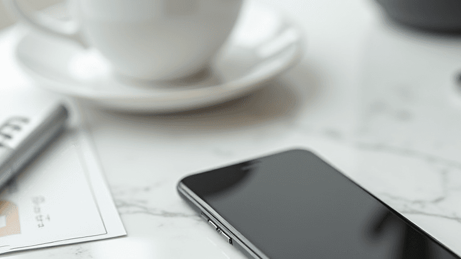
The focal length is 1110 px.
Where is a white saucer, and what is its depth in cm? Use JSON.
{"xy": [217, 85], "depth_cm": 59.6}
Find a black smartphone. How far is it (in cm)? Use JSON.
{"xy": [342, 251], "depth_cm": 45.9}
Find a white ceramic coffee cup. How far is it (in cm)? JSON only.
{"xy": [143, 0], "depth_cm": 55.6}
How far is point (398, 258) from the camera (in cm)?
45.5
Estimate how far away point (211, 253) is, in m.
0.48
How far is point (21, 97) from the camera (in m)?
0.61
